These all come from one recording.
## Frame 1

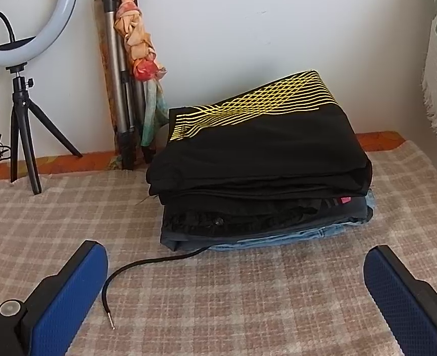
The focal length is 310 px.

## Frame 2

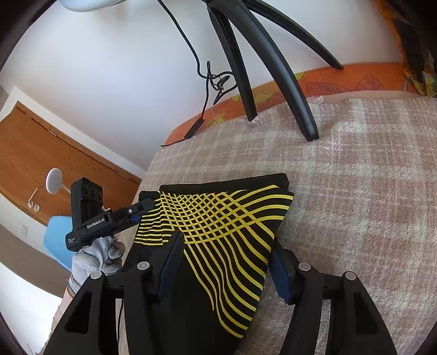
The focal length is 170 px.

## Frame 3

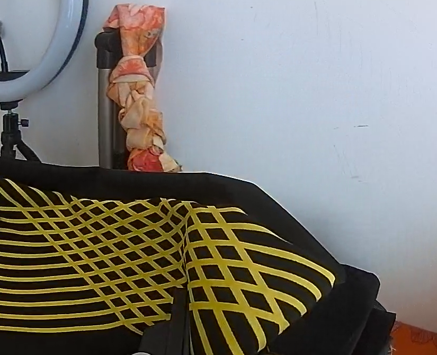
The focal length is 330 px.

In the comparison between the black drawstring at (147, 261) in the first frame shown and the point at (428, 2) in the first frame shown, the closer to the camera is the black drawstring at (147, 261) in the first frame shown.
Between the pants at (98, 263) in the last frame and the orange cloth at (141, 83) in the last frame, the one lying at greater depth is the orange cloth.
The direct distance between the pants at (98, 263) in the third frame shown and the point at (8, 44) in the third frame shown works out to 447 mm.
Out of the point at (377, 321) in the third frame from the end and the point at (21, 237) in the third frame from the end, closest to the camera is the point at (377, 321) in the third frame from the end.
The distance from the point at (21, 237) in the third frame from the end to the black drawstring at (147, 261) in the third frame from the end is 213 mm.
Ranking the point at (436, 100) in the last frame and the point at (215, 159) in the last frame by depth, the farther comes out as the point at (215, 159) in the last frame.
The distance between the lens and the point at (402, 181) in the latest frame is 291 mm.
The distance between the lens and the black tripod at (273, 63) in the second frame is 101 mm.
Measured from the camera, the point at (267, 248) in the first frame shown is 352 mm away.
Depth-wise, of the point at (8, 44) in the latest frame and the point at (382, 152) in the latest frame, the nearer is the point at (382, 152) in the latest frame.
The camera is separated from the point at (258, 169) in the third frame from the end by 305 mm.
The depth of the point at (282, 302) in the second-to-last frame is 86 mm.
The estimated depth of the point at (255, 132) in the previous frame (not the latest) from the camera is 181 mm.
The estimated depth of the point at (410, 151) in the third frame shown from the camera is 274 mm.
